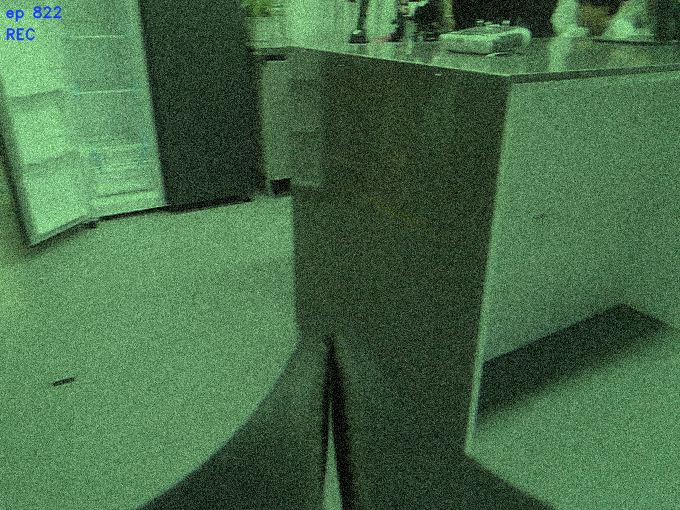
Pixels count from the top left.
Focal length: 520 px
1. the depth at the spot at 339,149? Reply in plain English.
It's about 4.3 ft away.
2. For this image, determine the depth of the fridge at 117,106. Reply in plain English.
Its depth is about 9.7 ft.
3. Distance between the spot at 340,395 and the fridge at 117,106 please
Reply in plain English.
My estimate is 10.4 ft.
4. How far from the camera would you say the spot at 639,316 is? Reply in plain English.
The spot at 639,316 sits about 6.2 ft away.
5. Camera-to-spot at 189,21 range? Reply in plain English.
It's 8.2 ft away.
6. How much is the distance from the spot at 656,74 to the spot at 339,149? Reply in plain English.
~2.2 ft
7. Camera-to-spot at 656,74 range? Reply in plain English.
It's roughly 3.4 ft from the lens.
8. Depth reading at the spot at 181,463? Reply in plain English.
That's 4.2 ft.
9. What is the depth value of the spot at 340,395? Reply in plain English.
Somewhere near 0.3 ft.
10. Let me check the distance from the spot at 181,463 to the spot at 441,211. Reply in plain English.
They're about 2.8 ft apart.
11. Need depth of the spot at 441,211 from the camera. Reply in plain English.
Roughly 3.5 ft.
